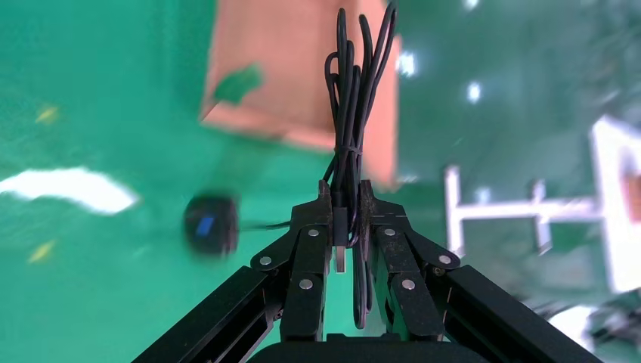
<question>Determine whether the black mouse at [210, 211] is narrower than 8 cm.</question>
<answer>Yes.</answer>
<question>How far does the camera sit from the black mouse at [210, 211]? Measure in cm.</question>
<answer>37.6</answer>
